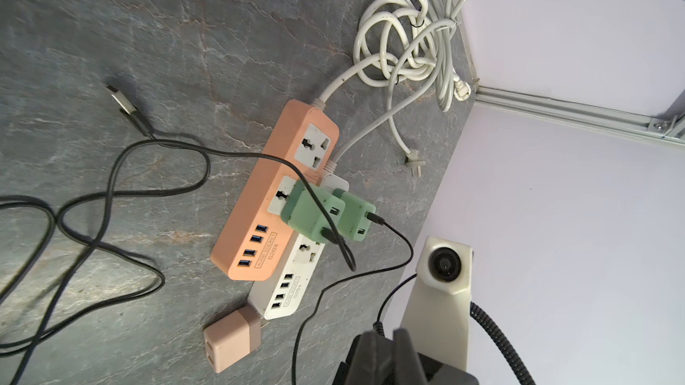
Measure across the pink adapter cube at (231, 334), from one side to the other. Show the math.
Real size ≈ 4.6 cm
Edge pixels: (221, 318), (245, 356)
Apparent size = √((245 - 221)² + (356 - 318)²) = 45 px
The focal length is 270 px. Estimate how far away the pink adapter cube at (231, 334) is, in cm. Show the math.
Distance from the camera = focal length · real size / apparent size = 270 · 4.6 / 45 = 27.6 cm
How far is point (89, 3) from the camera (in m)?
0.141
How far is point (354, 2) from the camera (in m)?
0.278
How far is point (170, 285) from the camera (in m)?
0.222
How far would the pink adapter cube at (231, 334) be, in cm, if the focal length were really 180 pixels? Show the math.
Distance from the camera = focal length · real size / apparent size = 180 · 4.6 / 45 = 18.4 cm
